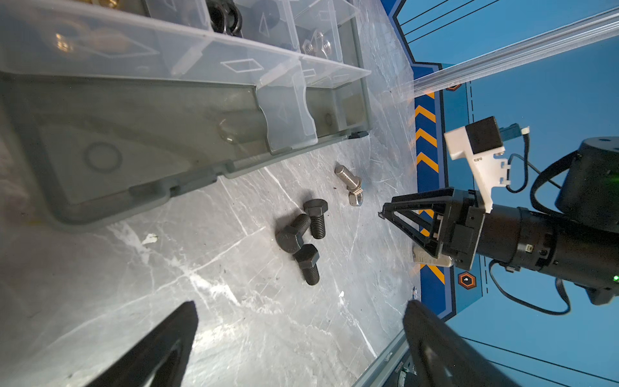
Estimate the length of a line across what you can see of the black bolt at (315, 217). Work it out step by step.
Physical span ≈ 4.3 cm
Edge pixels: (315, 199), (315, 238)
Span in pixels = 238 − 199 = 39 px
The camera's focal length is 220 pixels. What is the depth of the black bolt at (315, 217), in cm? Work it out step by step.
Distance from the camera = focal length × physical span / span in pixels = 220 × 4.3 / 39 = 24.3 cm
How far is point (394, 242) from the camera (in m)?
0.482
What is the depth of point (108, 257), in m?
0.118
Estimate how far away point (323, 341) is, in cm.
26.2
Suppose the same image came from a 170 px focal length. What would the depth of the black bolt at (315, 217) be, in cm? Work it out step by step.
Distance from the camera = focal length × physical span / span in pixels = 170 × 4.3 / 39 = 18.7 cm
